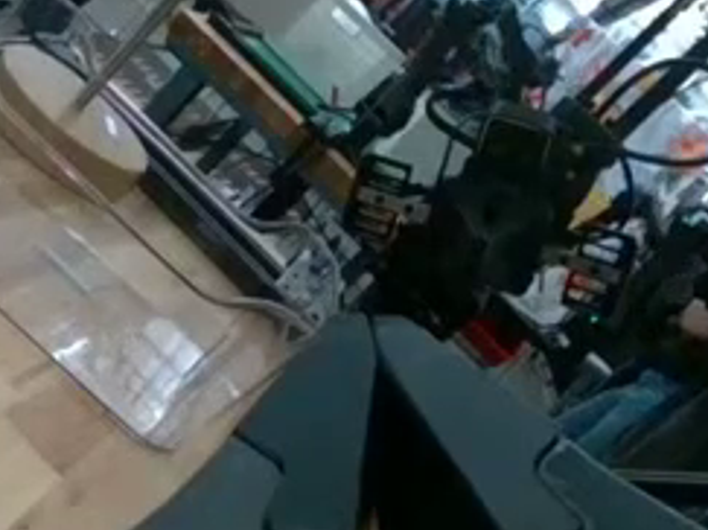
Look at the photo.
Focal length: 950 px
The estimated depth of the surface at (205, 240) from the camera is 0.80 meters.
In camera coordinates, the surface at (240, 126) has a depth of 2.08 meters.
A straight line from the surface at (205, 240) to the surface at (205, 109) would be 1.33 meters long.
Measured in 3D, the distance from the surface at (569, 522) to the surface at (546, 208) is 0.54 meters.
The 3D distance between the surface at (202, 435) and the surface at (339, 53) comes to 1.59 meters.
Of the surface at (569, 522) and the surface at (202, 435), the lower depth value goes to the surface at (569, 522).
